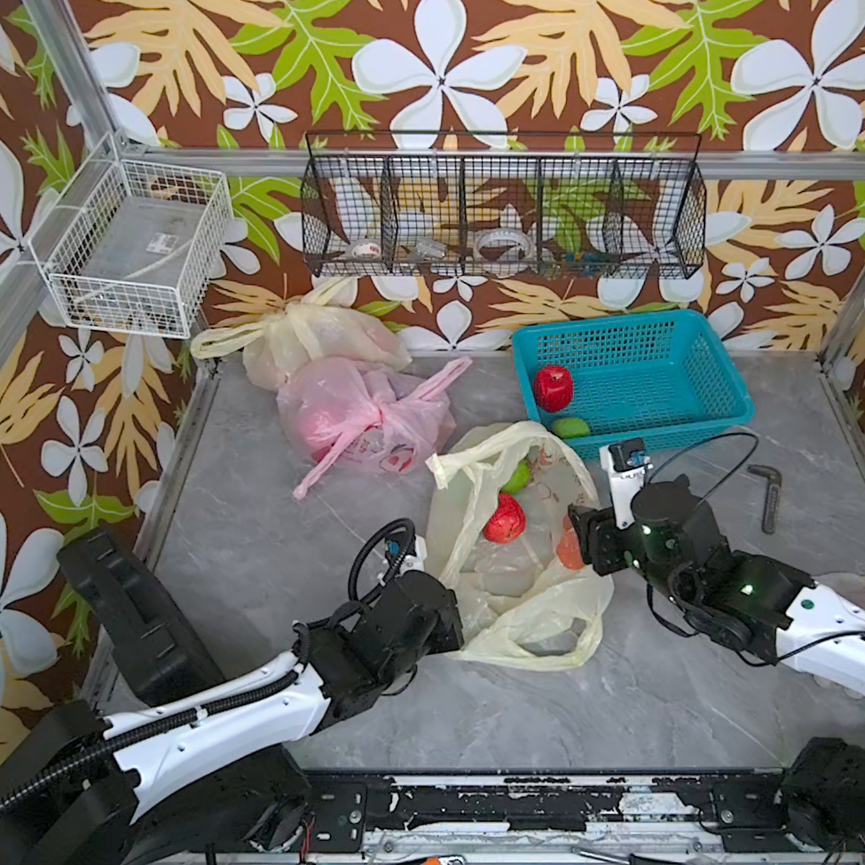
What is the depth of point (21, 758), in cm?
44.2
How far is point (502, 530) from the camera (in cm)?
94.6
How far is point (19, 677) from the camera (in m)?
0.77
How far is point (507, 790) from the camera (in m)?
0.78
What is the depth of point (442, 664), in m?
0.88
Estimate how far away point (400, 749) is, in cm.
80.6
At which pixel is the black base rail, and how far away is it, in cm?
(338, 811), 75.6 cm
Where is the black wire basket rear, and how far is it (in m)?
(390, 202), 0.979 m
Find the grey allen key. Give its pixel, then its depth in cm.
(767, 518), 100.6 cm
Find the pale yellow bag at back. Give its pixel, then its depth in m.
(319, 324), 1.070 m
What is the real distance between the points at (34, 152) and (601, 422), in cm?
88.2
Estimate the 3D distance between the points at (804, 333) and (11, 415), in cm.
125.7
